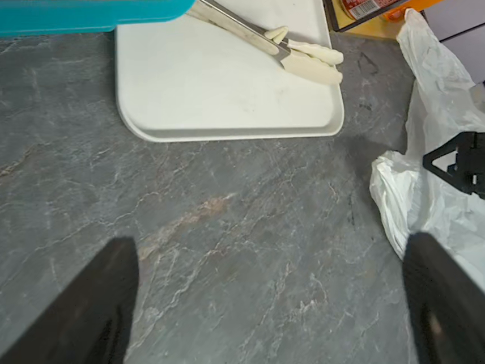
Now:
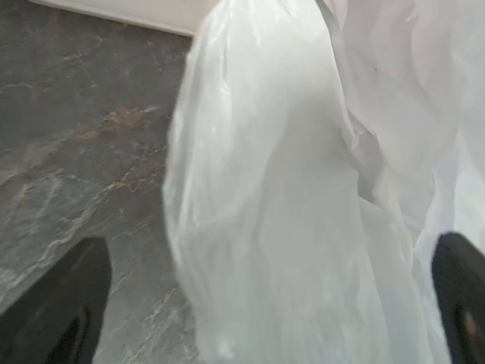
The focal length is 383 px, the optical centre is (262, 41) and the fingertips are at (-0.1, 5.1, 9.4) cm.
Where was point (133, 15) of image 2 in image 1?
[214, 133]
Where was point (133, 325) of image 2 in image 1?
[231, 349]
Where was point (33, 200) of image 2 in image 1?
[164, 265]
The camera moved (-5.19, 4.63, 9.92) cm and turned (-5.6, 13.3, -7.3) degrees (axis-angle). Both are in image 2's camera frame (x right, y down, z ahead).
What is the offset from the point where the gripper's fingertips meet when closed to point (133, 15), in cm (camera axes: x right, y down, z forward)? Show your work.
Match in image 1: (214, 133)
Lens distortion: small, but non-square pixels can throw off triangulation
Depth by eye ≈ 22.4 cm
Right of the camera = (x - centre x) × depth / focal length = (133 - 262) × 22.4 / 383 = -7.5 cm
Down from the camera = (y - centre y) × depth / focal length = (15 - 41) × 22.4 / 383 = -1.5 cm
Offset = (right, down, depth) - fingertips = (-7.5, -1.5, 22.4) - (-0.1, 5.1, 9.4) = (-7.4, -6.6, 13.0) cm
Is that point where the fingertips would close? no
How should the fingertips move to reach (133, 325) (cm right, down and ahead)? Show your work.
Match in image 1: (231, 349)
Lens distortion: small, but non-square pixels can throw off triangulation
Depth by eye ≈ 19.4 cm
Right of the camera ≈ -6.5 cm
Down from the camera ≈ 13.5 cm
Offset = (right, down, depth) - fingertips = (-6.5, 13.5, 19.4) - (-0.1, 5.1, 9.4) = (-6.4, 8.4, 10.0) cm
Is that point where the fingertips would close? no
